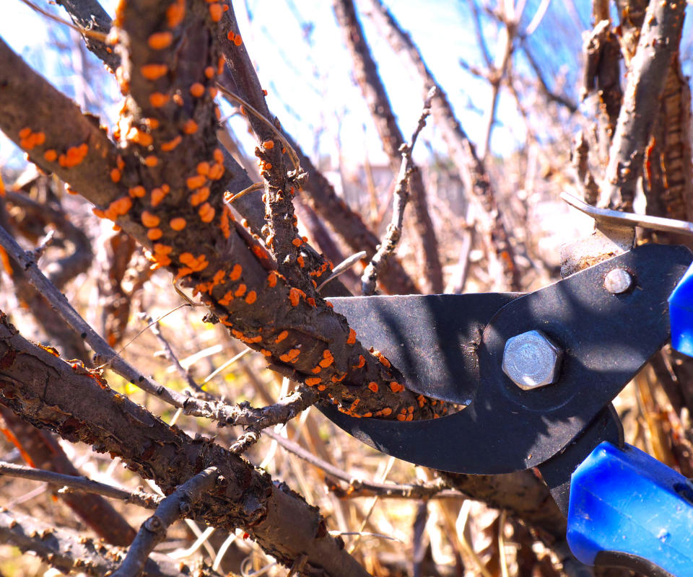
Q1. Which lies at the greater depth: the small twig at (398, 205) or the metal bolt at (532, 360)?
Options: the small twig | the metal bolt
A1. the small twig

